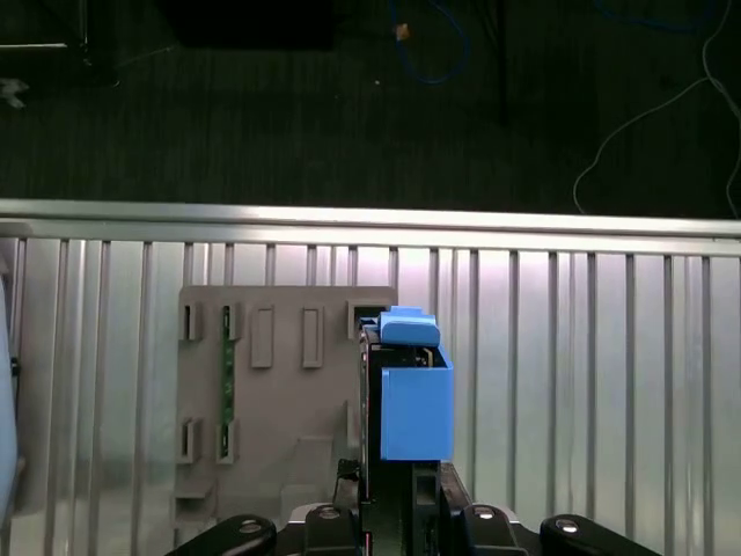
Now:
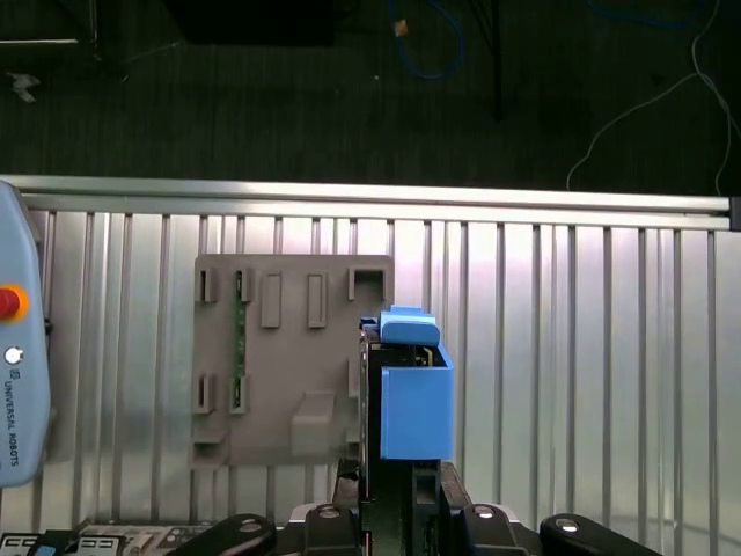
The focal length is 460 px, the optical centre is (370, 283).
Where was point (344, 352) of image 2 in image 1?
[342, 395]
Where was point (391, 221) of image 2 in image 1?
[395, 249]
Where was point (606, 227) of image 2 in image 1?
[628, 254]
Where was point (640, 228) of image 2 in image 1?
[666, 255]
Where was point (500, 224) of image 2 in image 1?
[513, 251]
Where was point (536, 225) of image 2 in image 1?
[553, 252]
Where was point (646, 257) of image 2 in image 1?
[673, 286]
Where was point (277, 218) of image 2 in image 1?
[269, 245]
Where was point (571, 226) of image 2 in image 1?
[590, 253]
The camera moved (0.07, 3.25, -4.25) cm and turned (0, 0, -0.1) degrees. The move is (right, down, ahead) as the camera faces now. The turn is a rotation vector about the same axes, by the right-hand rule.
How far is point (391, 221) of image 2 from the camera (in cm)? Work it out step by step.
Same point in image 1: (395, 249)
Lens distortion: small
Without the rotation = (395, 249) rotated by (0, 0, 0.1) degrees = (395, 249)
Disparity in y = 249 - 221 = 28 px
Pixels from centre = 249 - 283 = -34 px
Depth = (focal length × move down - pixels from centre × move ahead) / disparity = (460 × 3.25 - (-34) × (-4.25)) / 28 = (1495 - 144.5) / 28 = 1350.5 / 28 = 48.2 cm
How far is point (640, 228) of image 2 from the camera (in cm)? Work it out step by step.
Same point in image 1: (666, 255)
Lens distortion: small
Without the rotation = (666, 255) rotated by (0, 0, 0.1) degrees = (666, 256)
Disparity in y = 256 - 228 = 28 px
Pixels from centre = 256 - 283 = -27 px
Depth = (focal length × move down - pixels from centre × move ahead) / disparity = (460 × 3.25 - (-27) × (-4.25)) / 28 = (1495 - 114.75) / 28 = 1380.25 / 28 = 49.3 cm
